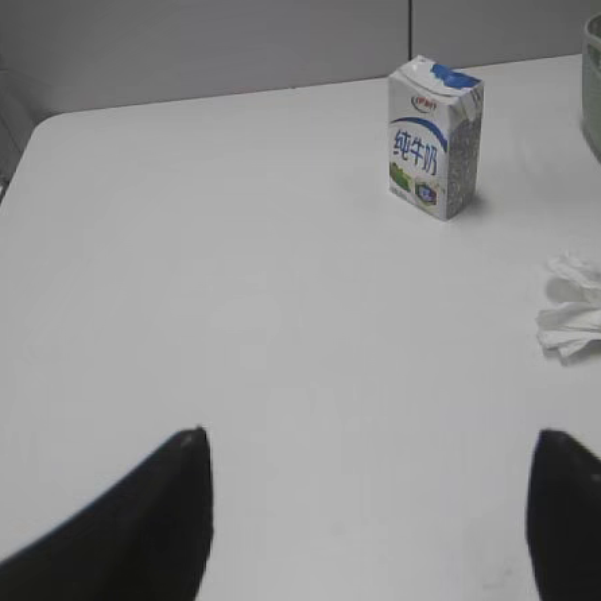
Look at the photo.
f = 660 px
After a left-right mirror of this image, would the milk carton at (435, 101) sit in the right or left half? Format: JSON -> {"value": "left"}
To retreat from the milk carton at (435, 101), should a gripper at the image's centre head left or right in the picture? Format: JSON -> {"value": "left"}
